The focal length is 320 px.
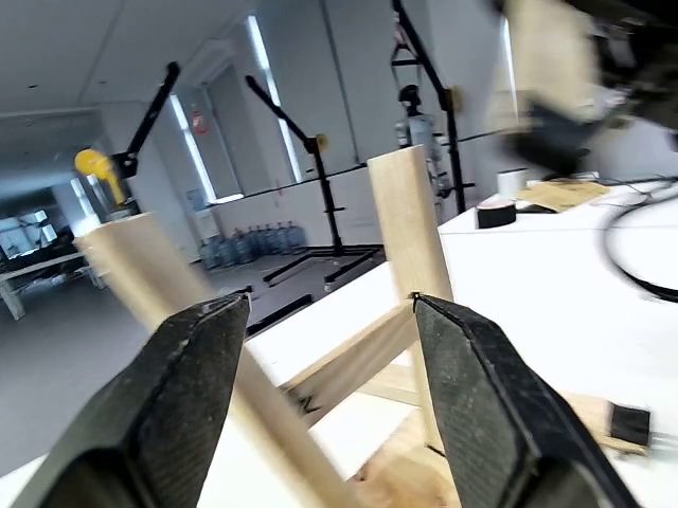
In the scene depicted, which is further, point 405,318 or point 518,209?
point 518,209

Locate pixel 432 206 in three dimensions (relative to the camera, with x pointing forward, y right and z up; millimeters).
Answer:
(202, 59, 44)

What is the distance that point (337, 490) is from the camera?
0.149 metres

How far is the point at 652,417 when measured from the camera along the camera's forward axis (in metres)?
0.241

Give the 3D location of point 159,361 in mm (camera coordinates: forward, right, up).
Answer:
(62, -34, -16)

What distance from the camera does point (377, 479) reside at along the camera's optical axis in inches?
9.12

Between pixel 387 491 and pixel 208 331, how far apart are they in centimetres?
21.1

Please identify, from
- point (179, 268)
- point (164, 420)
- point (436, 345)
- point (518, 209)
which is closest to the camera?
point (164, 420)

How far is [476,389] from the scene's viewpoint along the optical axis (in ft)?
0.204

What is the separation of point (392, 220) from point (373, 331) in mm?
76

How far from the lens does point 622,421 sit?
0.240 m

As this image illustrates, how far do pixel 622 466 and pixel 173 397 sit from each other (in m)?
0.297

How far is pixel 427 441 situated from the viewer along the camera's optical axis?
0.794 ft

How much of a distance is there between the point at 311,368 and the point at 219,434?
0.277 ft

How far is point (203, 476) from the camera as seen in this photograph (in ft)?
0.230

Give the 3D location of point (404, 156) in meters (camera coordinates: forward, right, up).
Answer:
(0.194, 0.039, 0.073)

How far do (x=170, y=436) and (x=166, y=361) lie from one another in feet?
0.044

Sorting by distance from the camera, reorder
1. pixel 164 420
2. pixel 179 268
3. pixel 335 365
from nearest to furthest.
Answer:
pixel 164 420 → pixel 179 268 → pixel 335 365

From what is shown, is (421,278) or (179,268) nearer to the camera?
(179,268)

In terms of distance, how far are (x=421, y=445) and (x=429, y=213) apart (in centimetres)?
17.5

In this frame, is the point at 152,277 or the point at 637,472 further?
the point at 637,472

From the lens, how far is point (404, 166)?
19.6 centimetres

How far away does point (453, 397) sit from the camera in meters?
0.072
